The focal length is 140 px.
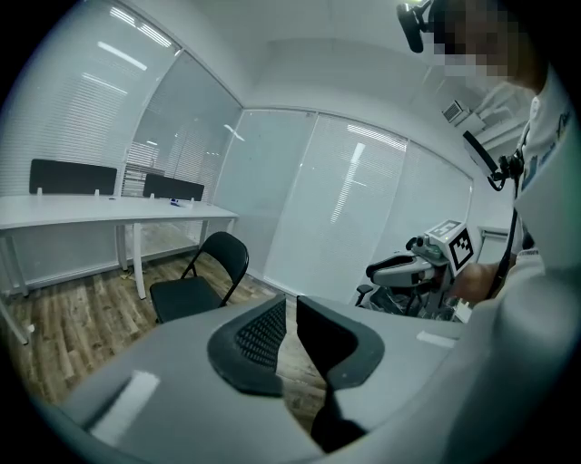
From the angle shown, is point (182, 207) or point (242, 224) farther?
point (242, 224)

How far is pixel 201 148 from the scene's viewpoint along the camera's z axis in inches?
55.30

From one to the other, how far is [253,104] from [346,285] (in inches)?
112.39

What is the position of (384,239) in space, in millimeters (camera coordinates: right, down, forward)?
(1086, 117, 1362)

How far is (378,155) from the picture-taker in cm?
130.3

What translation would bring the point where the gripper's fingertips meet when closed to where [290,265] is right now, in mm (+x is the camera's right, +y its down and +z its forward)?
(21, 403, 1555)

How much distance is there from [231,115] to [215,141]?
48.8 cm

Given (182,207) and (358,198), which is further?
(358,198)

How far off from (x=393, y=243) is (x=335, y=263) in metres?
0.720

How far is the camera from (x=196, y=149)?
133.9 cm

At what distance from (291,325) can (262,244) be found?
1.013 metres

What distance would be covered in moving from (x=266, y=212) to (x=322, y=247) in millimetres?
812

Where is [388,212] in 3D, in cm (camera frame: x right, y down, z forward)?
(111.6, -19.1, 133.0)

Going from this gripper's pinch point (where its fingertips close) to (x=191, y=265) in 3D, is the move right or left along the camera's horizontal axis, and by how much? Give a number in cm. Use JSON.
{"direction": "left", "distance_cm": 70.4}

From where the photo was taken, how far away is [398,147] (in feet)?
4.001

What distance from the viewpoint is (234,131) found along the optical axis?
1.722 metres

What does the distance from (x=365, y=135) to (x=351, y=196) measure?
790mm

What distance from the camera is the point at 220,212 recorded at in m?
1.585

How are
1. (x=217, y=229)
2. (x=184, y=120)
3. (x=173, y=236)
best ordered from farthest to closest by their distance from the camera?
(x=217, y=229), (x=173, y=236), (x=184, y=120)

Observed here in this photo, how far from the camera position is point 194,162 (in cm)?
140.2

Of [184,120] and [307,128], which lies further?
[307,128]

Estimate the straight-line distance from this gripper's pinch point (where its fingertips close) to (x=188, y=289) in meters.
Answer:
0.958

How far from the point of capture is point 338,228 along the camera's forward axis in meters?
1.490

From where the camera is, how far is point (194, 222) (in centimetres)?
181.7

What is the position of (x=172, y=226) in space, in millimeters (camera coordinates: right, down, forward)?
(-1529, -44, 1491)

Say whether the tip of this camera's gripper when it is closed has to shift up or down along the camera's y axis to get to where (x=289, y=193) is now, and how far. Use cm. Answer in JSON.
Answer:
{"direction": "up", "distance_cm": 48.6}

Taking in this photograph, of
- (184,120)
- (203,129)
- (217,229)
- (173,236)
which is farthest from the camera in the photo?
(217,229)
